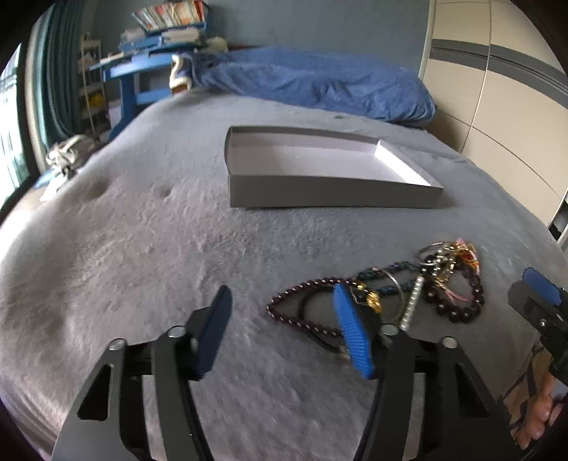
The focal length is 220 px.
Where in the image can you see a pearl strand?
[409, 306]

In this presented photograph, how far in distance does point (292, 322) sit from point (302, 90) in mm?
1047

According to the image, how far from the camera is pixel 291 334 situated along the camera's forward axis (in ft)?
0.403

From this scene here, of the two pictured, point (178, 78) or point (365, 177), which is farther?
point (178, 78)

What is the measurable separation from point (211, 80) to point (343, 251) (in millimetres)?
1037

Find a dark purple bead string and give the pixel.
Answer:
[294,322]

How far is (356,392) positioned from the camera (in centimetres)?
9.4

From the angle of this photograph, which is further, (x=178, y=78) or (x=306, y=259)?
(x=178, y=78)

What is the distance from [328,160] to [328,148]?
0.058m

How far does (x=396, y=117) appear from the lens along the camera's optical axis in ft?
2.857

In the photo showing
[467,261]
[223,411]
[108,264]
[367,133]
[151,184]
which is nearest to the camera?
[223,411]

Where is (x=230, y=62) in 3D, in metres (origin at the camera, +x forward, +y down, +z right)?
(0.933, -0.978, -0.310)

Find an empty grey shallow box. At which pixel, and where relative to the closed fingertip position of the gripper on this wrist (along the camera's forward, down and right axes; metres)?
(330,192), offset (0.083, -0.077, 0.046)

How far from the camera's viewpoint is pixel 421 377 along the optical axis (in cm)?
9.7

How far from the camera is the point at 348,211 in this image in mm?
230

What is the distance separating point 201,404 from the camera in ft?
0.268

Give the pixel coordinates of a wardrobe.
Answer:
(504, 106)

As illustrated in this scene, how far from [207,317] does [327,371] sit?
75mm

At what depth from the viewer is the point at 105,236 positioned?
0.512ft

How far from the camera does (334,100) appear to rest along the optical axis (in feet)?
2.917

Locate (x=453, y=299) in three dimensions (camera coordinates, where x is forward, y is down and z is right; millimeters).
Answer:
(146, 58, 151)
